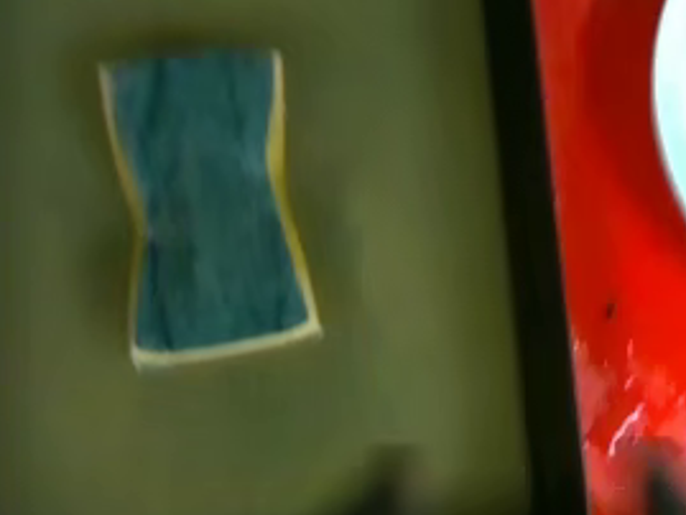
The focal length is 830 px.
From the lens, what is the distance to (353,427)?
0.282 meters

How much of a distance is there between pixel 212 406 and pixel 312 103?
0.104m

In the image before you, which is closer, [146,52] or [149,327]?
[149,327]

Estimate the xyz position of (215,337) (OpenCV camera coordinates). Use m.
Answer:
(-0.035, 0.023, 0.255)

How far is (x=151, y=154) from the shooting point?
262 mm

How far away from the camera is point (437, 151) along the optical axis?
290 millimetres

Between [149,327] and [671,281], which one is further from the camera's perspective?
[671,281]

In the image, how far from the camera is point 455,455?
28.2 centimetres

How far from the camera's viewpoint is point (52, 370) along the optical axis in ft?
0.922

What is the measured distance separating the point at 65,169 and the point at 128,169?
3.2 cm

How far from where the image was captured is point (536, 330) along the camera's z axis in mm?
273

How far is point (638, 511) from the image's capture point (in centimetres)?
7.3

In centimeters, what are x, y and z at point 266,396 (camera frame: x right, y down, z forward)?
(-2.3, 4.4, 28.2)

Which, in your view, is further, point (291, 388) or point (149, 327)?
point (291, 388)

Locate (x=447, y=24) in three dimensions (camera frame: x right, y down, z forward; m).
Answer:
(0.038, -0.085, 0.295)

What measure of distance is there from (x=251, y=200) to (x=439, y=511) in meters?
0.119

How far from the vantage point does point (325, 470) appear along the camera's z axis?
0.922 ft

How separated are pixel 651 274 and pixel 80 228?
0.636ft

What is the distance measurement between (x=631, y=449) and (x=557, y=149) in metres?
0.111

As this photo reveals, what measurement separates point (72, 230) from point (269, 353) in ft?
0.237

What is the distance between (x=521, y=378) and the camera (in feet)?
0.930
